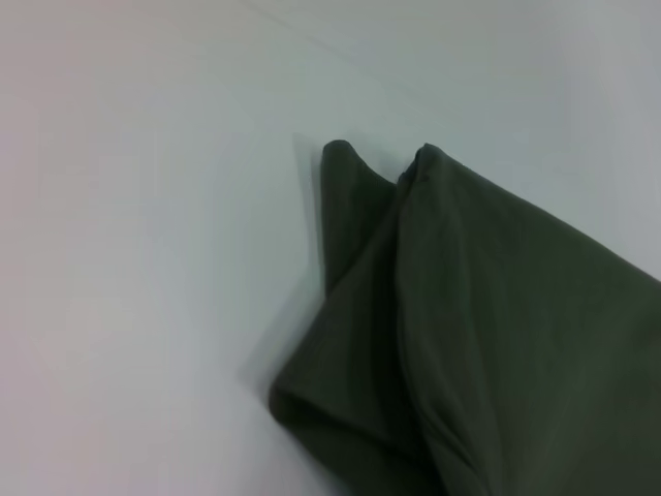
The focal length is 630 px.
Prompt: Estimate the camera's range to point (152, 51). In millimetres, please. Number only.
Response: 272

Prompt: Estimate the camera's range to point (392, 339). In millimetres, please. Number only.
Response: 260

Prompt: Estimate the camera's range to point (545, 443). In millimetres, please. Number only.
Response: 274

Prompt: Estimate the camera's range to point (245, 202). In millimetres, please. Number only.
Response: 257

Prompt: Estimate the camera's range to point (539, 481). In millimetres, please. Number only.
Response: 261

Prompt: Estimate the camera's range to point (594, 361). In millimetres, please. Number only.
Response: 330

